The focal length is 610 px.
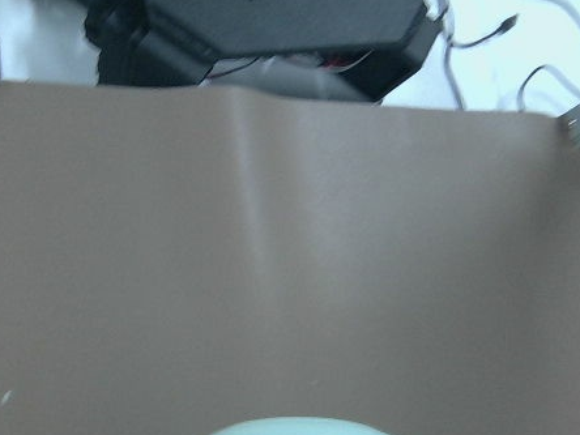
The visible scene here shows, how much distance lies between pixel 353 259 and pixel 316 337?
70 millimetres

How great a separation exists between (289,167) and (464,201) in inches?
6.31

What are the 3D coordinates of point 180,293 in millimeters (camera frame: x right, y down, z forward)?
(-74, 51, 406)

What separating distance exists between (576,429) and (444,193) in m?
0.210

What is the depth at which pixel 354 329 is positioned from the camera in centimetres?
44.1

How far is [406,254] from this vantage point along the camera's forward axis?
1.594 ft

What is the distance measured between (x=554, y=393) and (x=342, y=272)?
0.196 m

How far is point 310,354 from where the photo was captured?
0.420 m

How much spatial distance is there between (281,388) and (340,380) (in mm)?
46

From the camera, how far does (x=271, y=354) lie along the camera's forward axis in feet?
1.328

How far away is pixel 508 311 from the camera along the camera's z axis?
0.507m

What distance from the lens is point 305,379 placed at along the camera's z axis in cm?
41.0

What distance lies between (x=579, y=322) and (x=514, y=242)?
3.32 inches

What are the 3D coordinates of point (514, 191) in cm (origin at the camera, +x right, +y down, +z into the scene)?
(19.9, -2.3, 55.4)

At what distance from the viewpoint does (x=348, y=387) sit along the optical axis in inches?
16.55

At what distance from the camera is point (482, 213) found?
53.1 cm

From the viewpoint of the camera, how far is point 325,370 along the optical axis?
42.0cm

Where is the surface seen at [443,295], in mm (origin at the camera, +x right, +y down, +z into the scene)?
(121, 62, 486)
